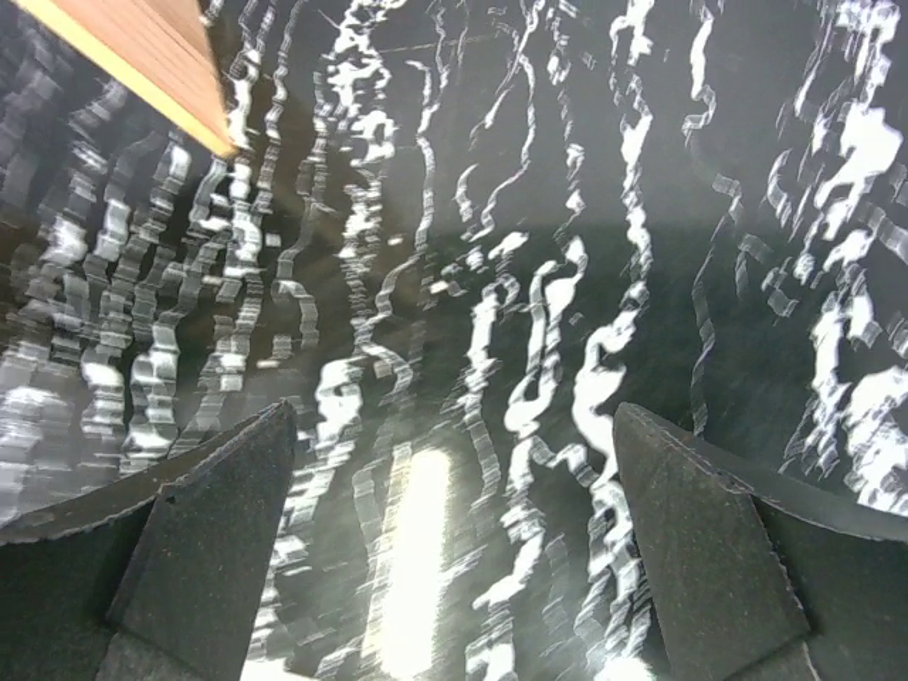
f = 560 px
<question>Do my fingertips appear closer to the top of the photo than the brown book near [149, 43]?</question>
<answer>no</answer>
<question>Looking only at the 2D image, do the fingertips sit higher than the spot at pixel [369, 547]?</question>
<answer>yes</answer>
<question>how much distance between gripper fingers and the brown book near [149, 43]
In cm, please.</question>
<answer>36.7</answer>
